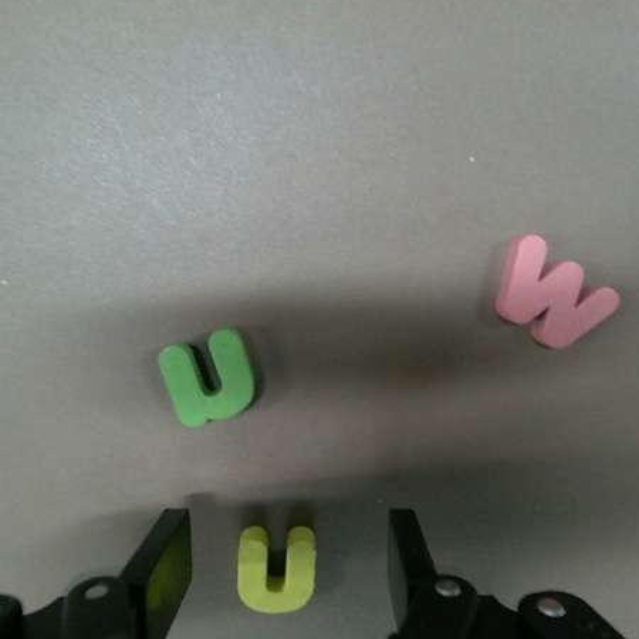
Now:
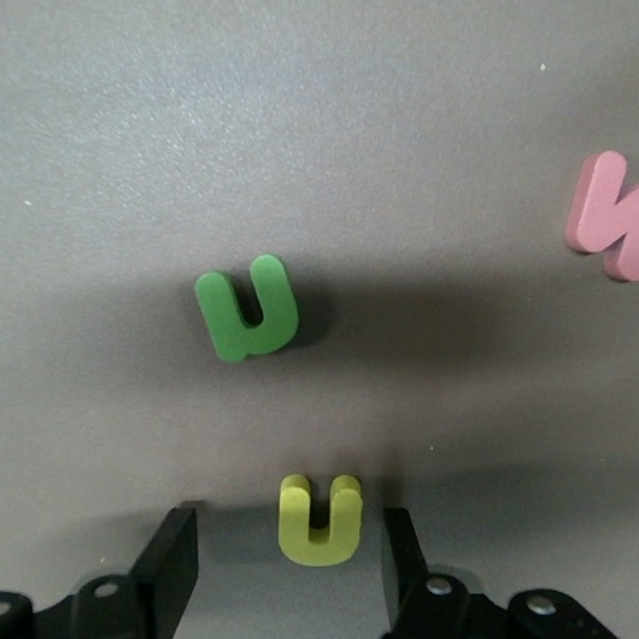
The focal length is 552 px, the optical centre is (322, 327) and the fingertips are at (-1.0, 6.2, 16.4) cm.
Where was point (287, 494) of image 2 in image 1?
[245, 546]
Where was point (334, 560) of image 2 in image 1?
[290, 607]
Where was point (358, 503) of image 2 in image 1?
[312, 553]
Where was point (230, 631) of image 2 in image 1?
out of view
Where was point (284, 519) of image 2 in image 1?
[243, 569]
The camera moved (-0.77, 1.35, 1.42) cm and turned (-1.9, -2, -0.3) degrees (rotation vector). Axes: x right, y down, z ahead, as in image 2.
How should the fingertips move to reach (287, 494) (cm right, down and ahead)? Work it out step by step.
Match in image 1: (245, 546)
Lens distortion: small
With the camera's turn undone = (245, 546) rotated by (1.9, 2, 0.3) degrees = (264, 524)
Disparity in y = 524 − 494 = 30 px
Pixels from centre = 524 − 327 = 197 px
Depth = (focal length × move down − pixels from centre × move ahead) ÷ disparity = (552 × 1.35 − 197 × 1.42) ÷ 30 = (745.2 − 279.74) ÷ 30 = 465.46 ÷ 30 = 15.5 cm
Right of the camera = (x − centre x) × depth ÷ focal length = (287 − 322) × 15.5 ÷ 552 = -1.0 cm
Down from the camera = (y − centre y) × depth ÷ focal length = (494 − 327) × 15.5 ÷ 552 = 4.7 cm
From the fingertips = (right, down, depth) − fingertips = (-1.0, 4.7, 15.5) − (-1.0, 6.2, 16.4) = (0.0, -1.5, -0.9) cm
Between the fingers? maybe
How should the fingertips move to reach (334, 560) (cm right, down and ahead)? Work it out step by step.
Match in image 1: (290, 607)
Lens distortion: small
With the camera's turn undone = (290, 607) rotated by (1.9, 2, 0.3) degrees = (308, 584)
Disparity in x = 308 − 334 = -26 px
Pixels from centre = 308 − 322 = -14 px
Depth = (focal length × move right − pixels from centre × move ahead) ÷ disparity = (552 × (-0.77) − (-14) × 1.42) ÷ (-26) = (-425.04 − (-19.88)) ÷ (-26) = -405.16 ÷ (-26) = 15.6 cm
Right of the camera = (x − centre x) × depth ÷ focal length = (334 − 322) × 15.6 ÷ 552 = 0.3 cm
Down from the camera = (y − centre y) × depth ÷ focal length = (560 − 327) × 15.6 ÷ 552 = 6.6 cm
From the fingertips = (right, down, depth) − fingertips = (0.3, 6.6, 15.6) − (-1.0, 6.2, 16.4) = (1.3, 0.4, -0.8) cm
Between the fingers? yes
